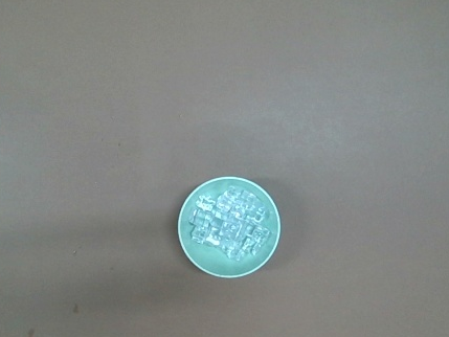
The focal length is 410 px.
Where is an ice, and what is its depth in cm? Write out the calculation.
Location: (227, 221)
Endpoints: (195, 203), (267, 238)
Apparent span = sqrt((267 - 195)^2 + (238 - 203)^2) = 80 px
Actual span ≈ 10.9 cm
Depth = focal length * actual span / apparent span = 410 * 10.9 / 80 = 55.9 cm
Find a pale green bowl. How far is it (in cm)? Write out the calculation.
Location: (210, 260)
Endpoints: (178, 227), (279, 227)
Apparent span = 279 - 178 = 101 px
Actual span ≈ 13.5 cm
Depth = focal length * actual span / apparent span = 410 * 13.5 / 101 = 54.8 cm
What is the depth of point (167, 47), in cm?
55.4
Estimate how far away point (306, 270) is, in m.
0.596
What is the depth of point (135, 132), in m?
0.568
